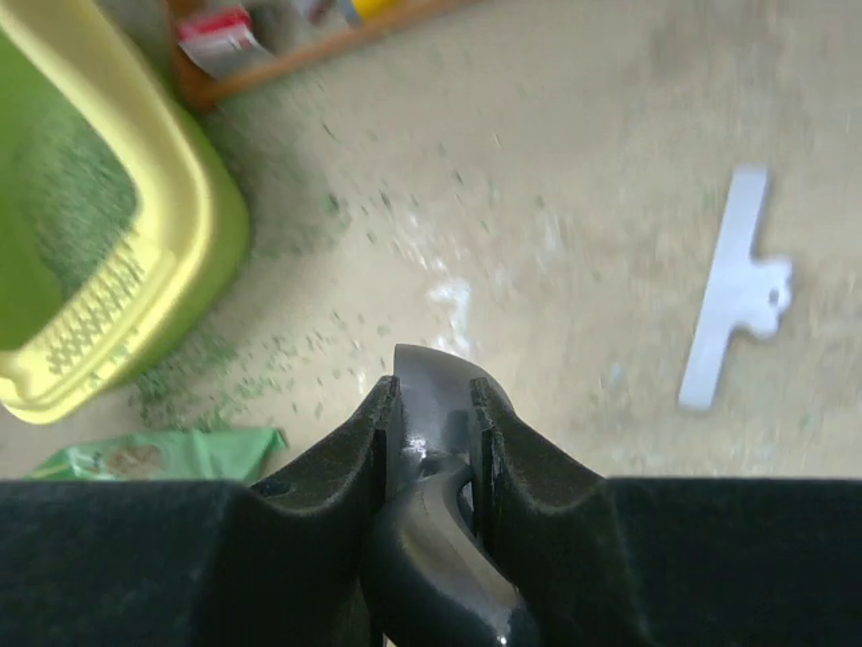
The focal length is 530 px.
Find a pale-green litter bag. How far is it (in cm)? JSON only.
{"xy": [232, 454], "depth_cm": 42.7}
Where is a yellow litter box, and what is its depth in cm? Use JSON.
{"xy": [73, 344], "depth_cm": 39.7}
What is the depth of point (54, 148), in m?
0.533
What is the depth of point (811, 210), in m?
0.308
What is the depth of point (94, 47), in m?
0.373
